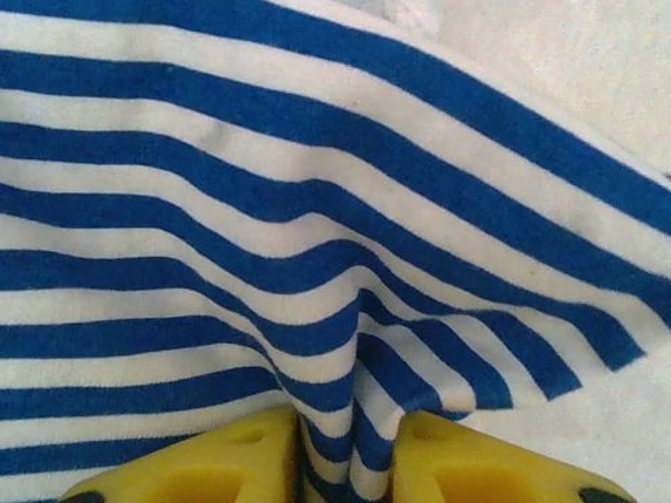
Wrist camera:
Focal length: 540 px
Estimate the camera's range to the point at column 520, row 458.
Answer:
7.1 centimeters.
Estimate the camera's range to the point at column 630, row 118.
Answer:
12.3 centimeters.
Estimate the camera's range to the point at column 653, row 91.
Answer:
12.4 centimeters.
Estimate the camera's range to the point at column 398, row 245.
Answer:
8.9 centimeters.
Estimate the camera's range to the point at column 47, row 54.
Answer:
7.9 centimeters.
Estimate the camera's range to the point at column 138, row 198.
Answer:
8.7 centimeters.
